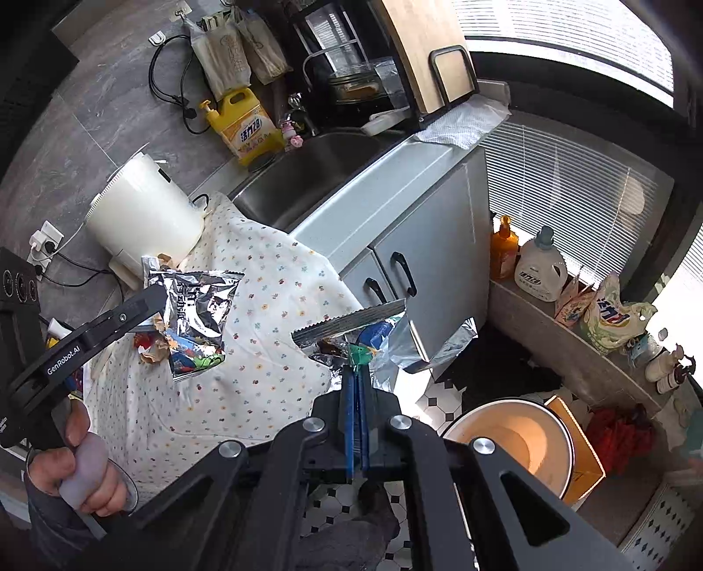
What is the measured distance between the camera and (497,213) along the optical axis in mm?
717

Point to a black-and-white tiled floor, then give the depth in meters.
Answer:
(444, 400), 1.025 meters

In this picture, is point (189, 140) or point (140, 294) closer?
point (140, 294)

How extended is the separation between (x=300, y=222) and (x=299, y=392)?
0.836ft

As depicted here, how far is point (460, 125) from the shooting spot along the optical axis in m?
0.379

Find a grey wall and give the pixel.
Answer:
(110, 101)

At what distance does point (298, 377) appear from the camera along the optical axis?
1.227 feet

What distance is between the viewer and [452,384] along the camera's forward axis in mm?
1044

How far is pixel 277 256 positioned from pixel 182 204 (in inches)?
13.18

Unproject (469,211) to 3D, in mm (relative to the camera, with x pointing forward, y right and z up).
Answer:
(505, 246, 186)

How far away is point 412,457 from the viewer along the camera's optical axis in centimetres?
6.4

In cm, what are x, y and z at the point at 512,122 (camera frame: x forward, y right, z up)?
(43.7, 37.3, 41.3)

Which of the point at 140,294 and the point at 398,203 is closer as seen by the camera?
the point at 140,294

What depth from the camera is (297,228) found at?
0.380 meters

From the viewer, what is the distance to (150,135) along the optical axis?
0.473 metres

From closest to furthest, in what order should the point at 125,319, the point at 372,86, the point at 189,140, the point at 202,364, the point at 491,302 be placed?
1. the point at 125,319
2. the point at 202,364
3. the point at 372,86
4. the point at 189,140
5. the point at 491,302

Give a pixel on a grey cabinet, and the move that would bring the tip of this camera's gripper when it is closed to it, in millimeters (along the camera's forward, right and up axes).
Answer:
(422, 228), offset (306, 119, 159)

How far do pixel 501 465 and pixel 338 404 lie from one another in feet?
0.197

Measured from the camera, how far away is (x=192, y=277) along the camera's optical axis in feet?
0.602

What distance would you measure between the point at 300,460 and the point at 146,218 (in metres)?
0.566
